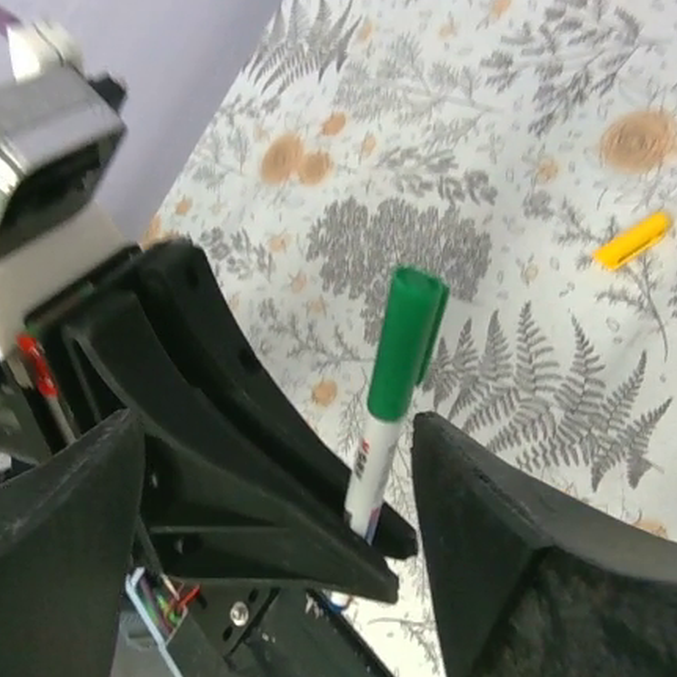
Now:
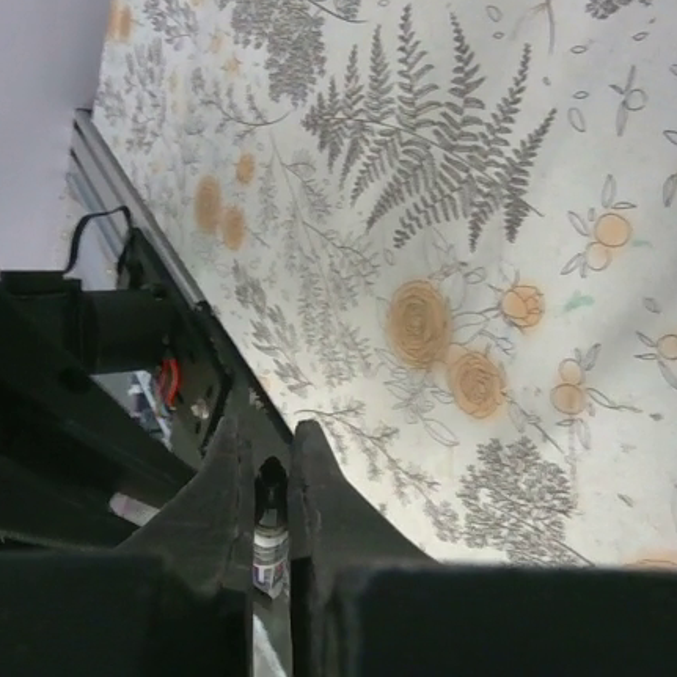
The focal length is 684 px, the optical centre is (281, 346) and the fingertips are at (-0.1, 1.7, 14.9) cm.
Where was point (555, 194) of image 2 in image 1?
[675, 457]
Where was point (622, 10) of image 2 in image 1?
out of view
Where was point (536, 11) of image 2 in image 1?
[651, 331]
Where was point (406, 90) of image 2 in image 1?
[524, 361]
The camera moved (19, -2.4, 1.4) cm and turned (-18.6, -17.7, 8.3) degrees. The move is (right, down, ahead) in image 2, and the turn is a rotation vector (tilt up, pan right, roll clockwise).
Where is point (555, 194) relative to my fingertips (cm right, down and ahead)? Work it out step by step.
In image 1: (675, 457)
Lens distortion: small
Without the rotation = (675, 457) rotated by (18.6, 17.7, -8.3) degrees = (1041, 136)
Shift in x = 1041 - 555 = 486 px
Pixels from centre = 1041 - 281 = 760 px
Depth = (focal length * move right - pixels from centre * move ahead) / shift = (684 * 19 - 760 * 1.4) / 486 = (12996 - 1064) / 486 = 11932 / 486 = 24.6 cm
Right of the camera = (x - centre x) * depth / focal length = (555 - 281) * 24.6 / 684 = 9.9 cm
Down from the camera = (y - centre y) * depth / focal length = (194 - 346) * 24.6 / 684 = -5.5 cm
From the fingertips = (right, down, depth) - fingertips = (9.9, -5.5, 24.6) - (-0.1, 1.7, 14.9) = (10.0, -7.2, 9.7) cm
Would closing now pinch that exact spot? no
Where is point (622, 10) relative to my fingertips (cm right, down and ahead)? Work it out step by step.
In image 1: out of view, so can't triangulate
Depth ~ 21.8 cm
Right of the camera ~ 11.0 cm
Down from the camera ~ -10.9 cm
From the fingertips = (right, down, depth) - fingertips = (11.0, -10.9, 21.8) - (-0.1, 1.7, 14.9) = (11.1, -12.6, 6.9) cm
Would closing now pinch that exact spot? no
